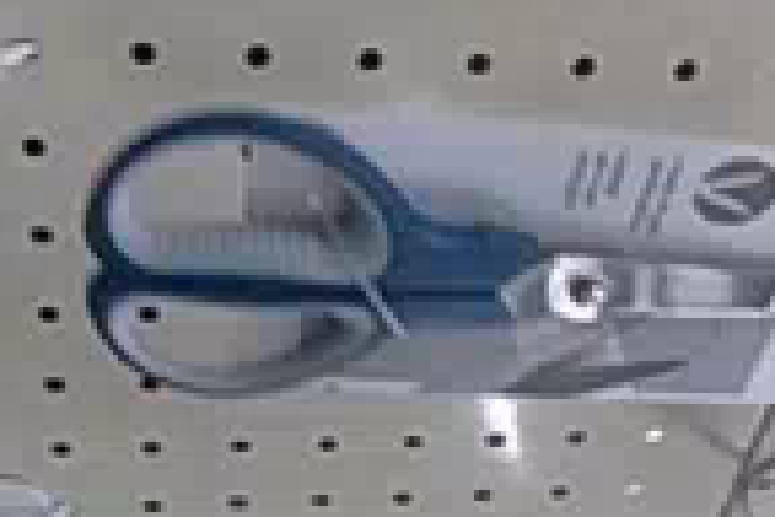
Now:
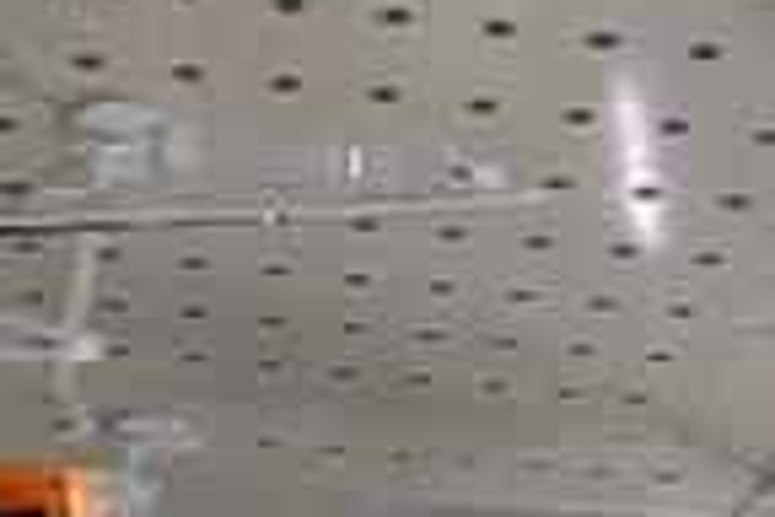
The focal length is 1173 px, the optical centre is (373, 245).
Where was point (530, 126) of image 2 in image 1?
[370, 455]
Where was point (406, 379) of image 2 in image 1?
out of view
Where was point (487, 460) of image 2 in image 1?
out of view
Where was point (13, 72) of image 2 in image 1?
out of view
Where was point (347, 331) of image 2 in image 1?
out of view
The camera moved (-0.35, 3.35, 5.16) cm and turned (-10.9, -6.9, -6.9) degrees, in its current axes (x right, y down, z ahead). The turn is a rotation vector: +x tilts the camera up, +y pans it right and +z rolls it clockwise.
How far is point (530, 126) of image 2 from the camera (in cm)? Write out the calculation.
In image 1: (370, 455)
Lens distortion: small
With the camera's turn undone = (370, 455) rotated by (10.9, 6.9, 6.9) degrees = (499, 237)
Disparity in y = 237 − 126 = 111 px
Pixels from centre = 237 − 245 = -8 px
Depth = (focal length × move down − pixels from centre × move ahead) / disparity = (1173 × 3.35 − (-8) × 5.16) / 111 = (3929.55 − (-41.28)) / 111 = 3970.83 / 111 = 35.8 cm
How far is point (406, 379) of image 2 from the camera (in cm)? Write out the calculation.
In image 1: out of view, so can't triangulate
Depth ≈ 45.5 cm
